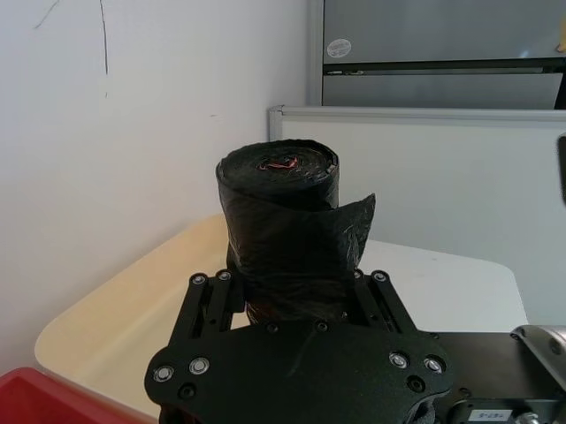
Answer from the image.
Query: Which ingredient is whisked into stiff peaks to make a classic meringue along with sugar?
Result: Egg whites
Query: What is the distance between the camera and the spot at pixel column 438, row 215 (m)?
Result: Roughly 0.821 metres.
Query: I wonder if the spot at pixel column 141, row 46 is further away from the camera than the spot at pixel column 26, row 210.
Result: Yes.
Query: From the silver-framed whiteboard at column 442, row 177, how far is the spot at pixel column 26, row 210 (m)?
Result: Roughly 0.762 metres.
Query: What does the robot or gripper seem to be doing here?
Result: It seems to be picking up or moving a roll of black plastic bags.
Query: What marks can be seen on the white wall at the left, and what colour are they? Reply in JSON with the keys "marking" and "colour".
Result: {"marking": "thin lines", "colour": "dark"}
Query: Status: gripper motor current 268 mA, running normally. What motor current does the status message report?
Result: 268 mA
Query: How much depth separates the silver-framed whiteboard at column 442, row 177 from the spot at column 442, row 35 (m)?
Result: Roughly 0.173 metres.
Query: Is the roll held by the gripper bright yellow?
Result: No, the roll in the gripper is black.
